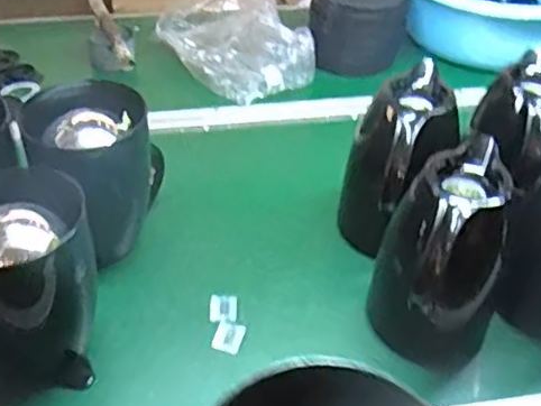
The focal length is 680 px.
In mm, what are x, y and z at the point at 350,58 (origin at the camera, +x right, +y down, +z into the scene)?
(136, -245, 1160)

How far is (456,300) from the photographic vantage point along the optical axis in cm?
66.1

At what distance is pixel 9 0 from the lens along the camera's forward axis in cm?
168.5

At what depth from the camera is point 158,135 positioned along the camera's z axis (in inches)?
38.25

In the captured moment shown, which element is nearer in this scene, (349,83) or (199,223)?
(199,223)

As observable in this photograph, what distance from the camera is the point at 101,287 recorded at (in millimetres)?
767

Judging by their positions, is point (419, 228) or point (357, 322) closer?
point (419, 228)

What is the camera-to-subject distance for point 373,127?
0.758 m

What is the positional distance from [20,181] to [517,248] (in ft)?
1.647

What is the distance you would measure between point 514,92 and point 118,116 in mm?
438

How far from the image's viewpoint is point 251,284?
0.790m

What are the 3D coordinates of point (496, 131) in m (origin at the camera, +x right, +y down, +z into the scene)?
(0.253, -0.080, 0.770)

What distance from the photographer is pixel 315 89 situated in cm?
117.3

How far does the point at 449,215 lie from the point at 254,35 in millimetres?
608

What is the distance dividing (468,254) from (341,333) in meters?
0.170

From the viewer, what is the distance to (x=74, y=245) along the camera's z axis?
0.646 meters

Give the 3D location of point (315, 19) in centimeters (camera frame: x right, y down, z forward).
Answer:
(7.5, -30.4, 113.1)

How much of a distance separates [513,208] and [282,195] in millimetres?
307

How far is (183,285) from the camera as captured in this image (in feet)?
2.533

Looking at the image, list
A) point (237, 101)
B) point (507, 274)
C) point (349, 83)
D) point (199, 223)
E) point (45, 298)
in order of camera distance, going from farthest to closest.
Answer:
point (349, 83)
point (237, 101)
point (199, 223)
point (507, 274)
point (45, 298)

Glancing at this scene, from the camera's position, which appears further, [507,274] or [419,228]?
[507,274]

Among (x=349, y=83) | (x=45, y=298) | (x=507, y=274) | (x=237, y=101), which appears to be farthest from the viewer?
(x=349, y=83)

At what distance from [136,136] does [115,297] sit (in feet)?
0.616
